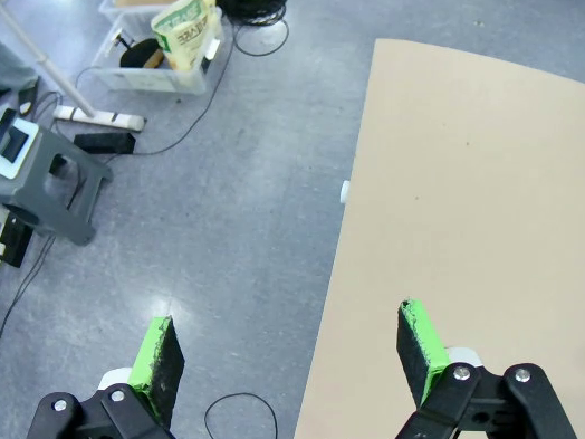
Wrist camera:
Query: What's the distance to the spot at pixel 579,299 from the camera position (cm)? A rough figure will do.
Result: around 37cm
Query: Guess how far the spot at pixel 526,201 is from the lens. Answer in cm. A rough figure will do.
Result: around 41cm
Query: Of the two, the spot at pixel 477,246 and the spot at pixel 97,37, which one is farther back?
Result: the spot at pixel 97,37
Query: Distance of the spot at pixel 432,361 from the lens (cm)? A rough figure will do.
Result: around 10cm
Query: Judging from the image, how far is the spot at pixel 579,299 from the spot at pixel 526,201 (cm)? A rough figure will do.
Result: around 13cm
Query: How far does the camera sit from the spot at pixel 12,253 (cm)? A rough figure will do.
Result: around 145cm
Query: I need the actual distance from the spot at pixel 97,37 to the spot at pixel 432,361, not the on-screen one. Answer in cm. A rough figure will do.
Result: around 222cm
